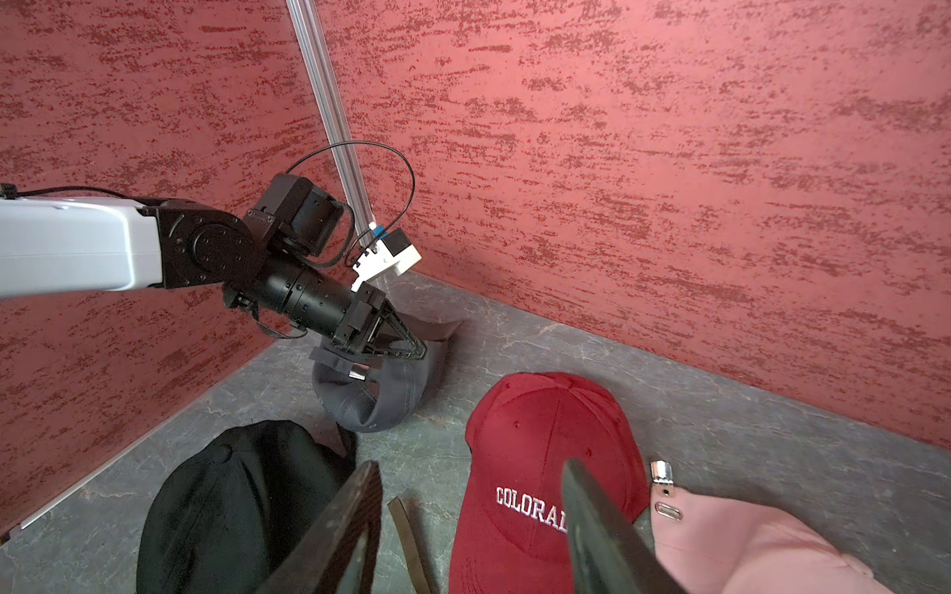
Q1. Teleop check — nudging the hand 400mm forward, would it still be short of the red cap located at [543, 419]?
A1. No

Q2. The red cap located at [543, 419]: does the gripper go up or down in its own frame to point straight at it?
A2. Down

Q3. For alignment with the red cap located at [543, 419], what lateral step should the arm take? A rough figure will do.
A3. Right: 69mm

